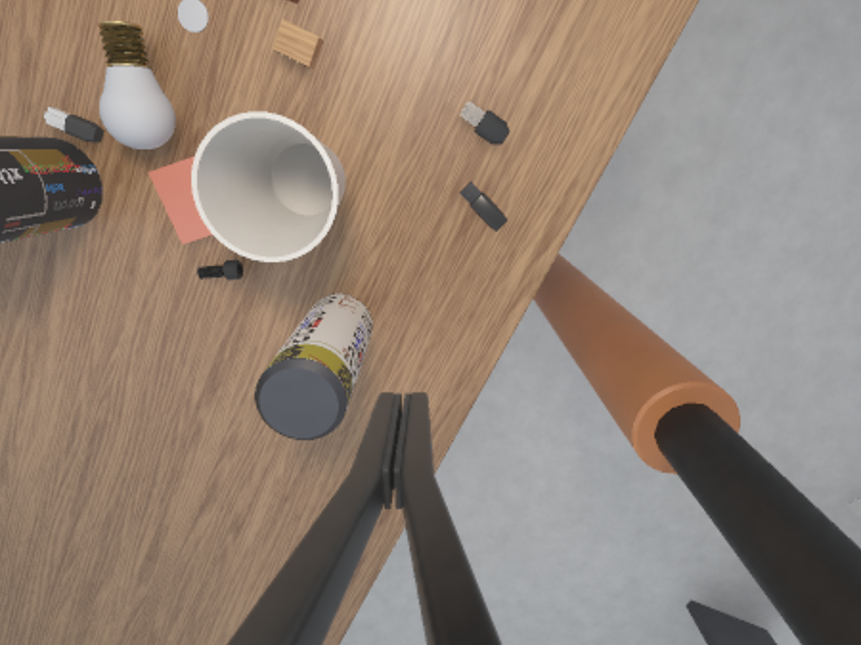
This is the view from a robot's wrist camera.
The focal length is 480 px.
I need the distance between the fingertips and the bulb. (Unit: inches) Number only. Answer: 12.3
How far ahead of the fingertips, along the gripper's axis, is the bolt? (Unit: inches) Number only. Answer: 10.1
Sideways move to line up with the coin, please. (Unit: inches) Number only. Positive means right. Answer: -6.4
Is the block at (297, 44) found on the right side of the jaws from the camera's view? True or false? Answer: False.
